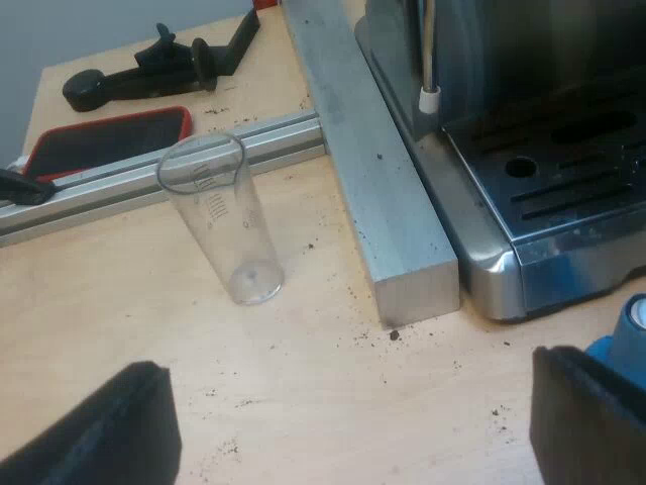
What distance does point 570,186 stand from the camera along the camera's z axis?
14.45 inches

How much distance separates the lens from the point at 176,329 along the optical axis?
415 millimetres

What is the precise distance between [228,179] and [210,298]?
100 millimetres

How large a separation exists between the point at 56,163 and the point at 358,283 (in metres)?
0.297

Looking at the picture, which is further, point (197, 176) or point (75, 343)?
point (75, 343)

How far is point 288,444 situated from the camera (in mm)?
349

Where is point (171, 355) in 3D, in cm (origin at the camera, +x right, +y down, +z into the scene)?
(-10.5, 6.4, 40.3)

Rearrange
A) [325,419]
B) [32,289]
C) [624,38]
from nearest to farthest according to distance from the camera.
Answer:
1. [325,419]
2. [624,38]
3. [32,289]

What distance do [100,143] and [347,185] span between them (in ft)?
0.834

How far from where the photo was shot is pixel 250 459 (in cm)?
34.6

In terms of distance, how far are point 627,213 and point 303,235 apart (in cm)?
21.4

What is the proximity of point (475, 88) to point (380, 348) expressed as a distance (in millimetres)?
182

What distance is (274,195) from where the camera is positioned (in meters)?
0.485

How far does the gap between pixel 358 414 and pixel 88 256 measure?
255mm

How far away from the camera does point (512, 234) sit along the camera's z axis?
35.0 cm

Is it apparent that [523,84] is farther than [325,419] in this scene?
Yes

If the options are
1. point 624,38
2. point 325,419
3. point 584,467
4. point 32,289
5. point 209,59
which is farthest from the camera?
point 209,59

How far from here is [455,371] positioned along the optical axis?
36.2 cm

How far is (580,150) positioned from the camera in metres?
0.384

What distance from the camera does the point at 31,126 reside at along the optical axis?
1.949ft

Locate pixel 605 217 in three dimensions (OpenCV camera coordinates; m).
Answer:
(0.155, -0.023, 0.350)

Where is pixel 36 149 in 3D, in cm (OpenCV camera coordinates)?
(-26.2, -9.7, 55.0)
